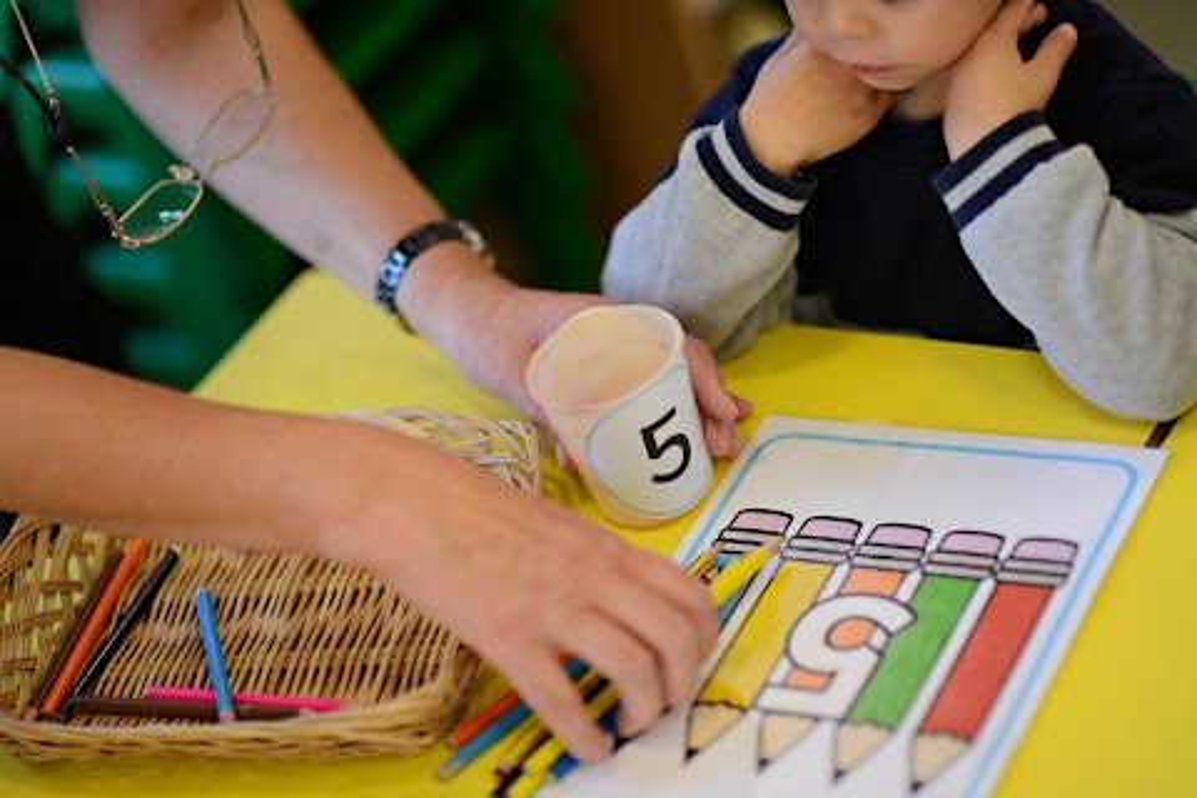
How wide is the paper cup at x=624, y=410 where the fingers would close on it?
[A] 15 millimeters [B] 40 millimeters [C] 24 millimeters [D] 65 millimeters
[D] 65 millimeters

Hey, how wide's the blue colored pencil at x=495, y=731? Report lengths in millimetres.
8 millimeters

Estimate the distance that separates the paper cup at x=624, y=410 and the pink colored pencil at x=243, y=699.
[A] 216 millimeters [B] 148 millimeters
[A] 216 millimeters

